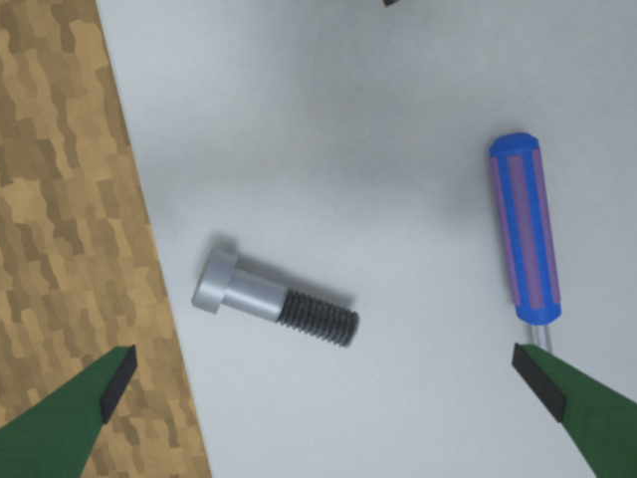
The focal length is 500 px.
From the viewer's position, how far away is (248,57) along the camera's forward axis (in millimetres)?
182

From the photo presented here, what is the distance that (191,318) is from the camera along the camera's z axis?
213 millimetres

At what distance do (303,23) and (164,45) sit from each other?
5.1 centimetres

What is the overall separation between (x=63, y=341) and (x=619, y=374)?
994 mm

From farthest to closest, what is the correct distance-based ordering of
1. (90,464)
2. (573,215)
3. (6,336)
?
1. (90,464)
2. (6,336)
3. (573,215)

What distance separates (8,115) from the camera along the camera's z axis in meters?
0.834

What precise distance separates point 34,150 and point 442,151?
0.870 m

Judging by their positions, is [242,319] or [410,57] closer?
[410,57]

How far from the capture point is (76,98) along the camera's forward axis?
833mm

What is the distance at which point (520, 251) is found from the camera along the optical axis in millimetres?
195

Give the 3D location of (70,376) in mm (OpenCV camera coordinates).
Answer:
(-514, 286, 996)

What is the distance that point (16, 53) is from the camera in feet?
2.641

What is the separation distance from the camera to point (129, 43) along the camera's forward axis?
7.00 inches

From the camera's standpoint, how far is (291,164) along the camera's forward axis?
0.195 meters

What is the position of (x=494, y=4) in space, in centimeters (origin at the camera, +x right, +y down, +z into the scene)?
(6.2, -8.4, 18.2)

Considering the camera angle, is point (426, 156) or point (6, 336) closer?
point (426, 156)

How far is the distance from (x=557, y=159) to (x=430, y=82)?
0.195 ft
